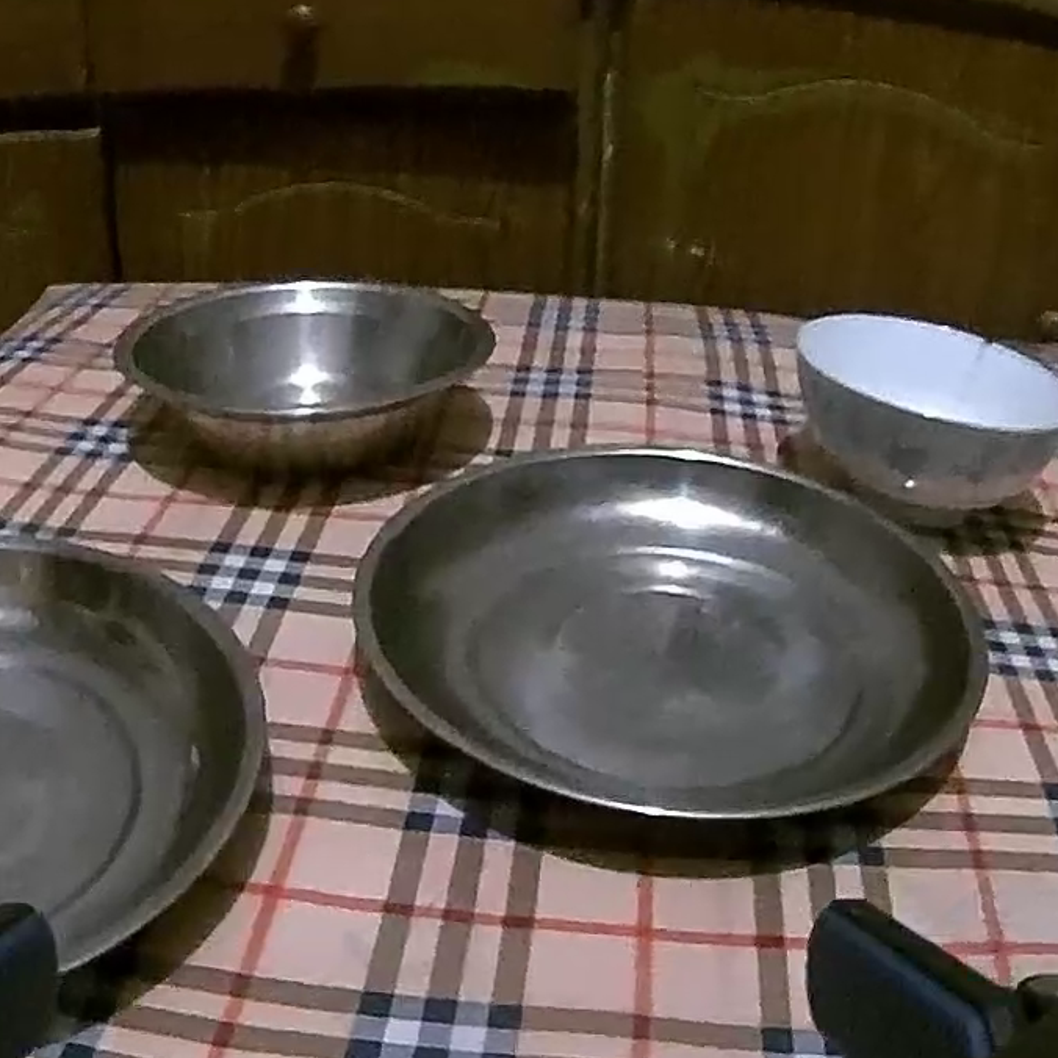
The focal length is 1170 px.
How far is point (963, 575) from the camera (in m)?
0.438
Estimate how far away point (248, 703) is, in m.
0.333
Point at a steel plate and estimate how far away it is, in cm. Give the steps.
Location: (628, 628)
Endpoints: (354, 614), (985, 653)
Apparent span = sqrt((985 - 354)^2 + (653 - 614)^2) = 632 px
True span: about 20.4 cm
Depth = focal length * true span / apparent span = 1170 * 20.4 / 632 = 37.8 cm
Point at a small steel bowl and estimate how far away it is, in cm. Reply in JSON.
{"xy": [305, 373], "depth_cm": 53.9}
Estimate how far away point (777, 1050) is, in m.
0.260
